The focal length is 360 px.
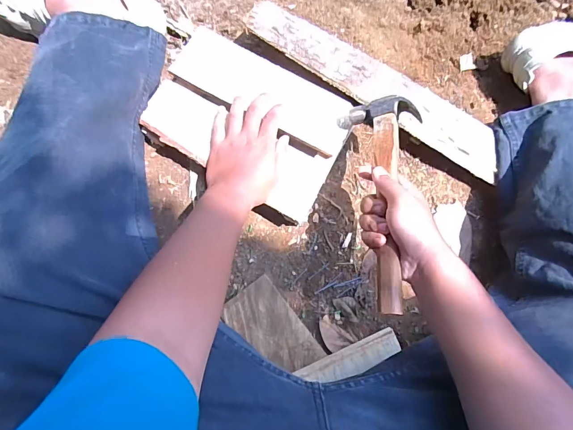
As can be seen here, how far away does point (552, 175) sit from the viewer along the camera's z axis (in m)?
0.472

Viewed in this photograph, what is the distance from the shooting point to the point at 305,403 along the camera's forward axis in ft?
1.144

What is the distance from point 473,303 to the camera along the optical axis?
1.067ft

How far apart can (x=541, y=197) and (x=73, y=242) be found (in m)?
0.552

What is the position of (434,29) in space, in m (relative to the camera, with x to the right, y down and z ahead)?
(0.271, -0.339, 0.656)

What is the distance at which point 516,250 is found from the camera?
0.486m

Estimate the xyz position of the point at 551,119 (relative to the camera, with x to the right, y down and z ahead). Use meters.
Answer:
(0.380, -0.137, 0.515)

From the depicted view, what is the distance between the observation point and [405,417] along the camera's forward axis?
0.355 metres

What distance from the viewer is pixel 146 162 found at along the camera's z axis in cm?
54.8

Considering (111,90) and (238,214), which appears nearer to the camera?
(238,214)

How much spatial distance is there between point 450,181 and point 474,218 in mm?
69

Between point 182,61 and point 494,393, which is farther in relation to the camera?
point 182,61

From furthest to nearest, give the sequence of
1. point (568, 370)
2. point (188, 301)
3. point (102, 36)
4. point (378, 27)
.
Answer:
point (378, 27), point (102, 36), point (568, 370), point (188, 301)

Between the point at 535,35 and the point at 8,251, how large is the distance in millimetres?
754

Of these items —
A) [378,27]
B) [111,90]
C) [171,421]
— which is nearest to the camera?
[171,421]

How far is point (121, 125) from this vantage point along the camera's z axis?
1.463 feet

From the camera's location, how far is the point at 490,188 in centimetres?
54.8

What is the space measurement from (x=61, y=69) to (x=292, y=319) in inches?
17.49

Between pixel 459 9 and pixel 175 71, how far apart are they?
520 millimetres

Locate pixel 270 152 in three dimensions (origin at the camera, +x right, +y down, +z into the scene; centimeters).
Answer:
(-2.1, -8.3, 47.2)

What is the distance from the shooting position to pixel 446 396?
1.201 ft

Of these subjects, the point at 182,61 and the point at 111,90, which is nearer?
the point at 111,90

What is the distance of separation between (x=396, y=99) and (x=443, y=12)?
1.068ft
